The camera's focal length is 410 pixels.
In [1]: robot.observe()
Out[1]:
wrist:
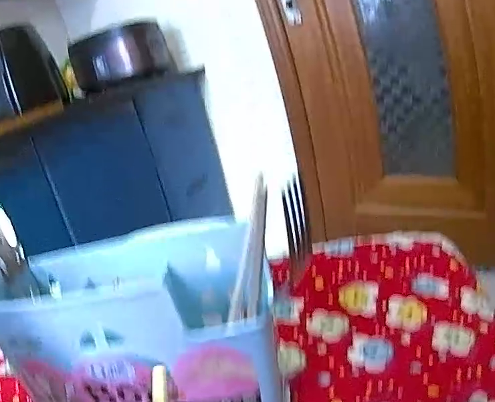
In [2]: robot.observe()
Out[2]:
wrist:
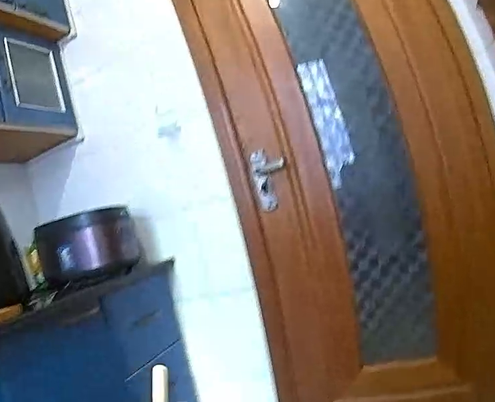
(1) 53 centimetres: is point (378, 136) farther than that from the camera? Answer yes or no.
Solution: yes
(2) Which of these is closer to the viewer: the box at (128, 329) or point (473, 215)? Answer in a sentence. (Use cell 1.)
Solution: Looking at the box at (128, 329) and point (473, 215), the camera sits closer to the box at (128, 329).
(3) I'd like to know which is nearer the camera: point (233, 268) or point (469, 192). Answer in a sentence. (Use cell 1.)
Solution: For point (233, 268) versus point (469, 192), closer to the camera is point (233, 268).
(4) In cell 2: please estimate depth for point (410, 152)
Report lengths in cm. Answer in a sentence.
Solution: The distance from the camera to point (410, 152) comes out to 117 centimetres.
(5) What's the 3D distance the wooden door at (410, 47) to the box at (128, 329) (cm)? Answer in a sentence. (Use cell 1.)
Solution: The distance from the wooden door at (410, 47) to the box at (128, 329) is 127 centimetres.
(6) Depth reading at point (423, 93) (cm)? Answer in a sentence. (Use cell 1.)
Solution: Relative to the camera, point (423, 93) sits at a depth of 121 centimetres.
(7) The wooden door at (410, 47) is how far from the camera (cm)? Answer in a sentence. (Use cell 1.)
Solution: Measured from the camera, the wooden door at (410, 47) is 117 centimetres away.
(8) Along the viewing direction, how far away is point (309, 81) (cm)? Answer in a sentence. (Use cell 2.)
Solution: The distance from the camera to point (309, 81) comes out to 124 centimetres.
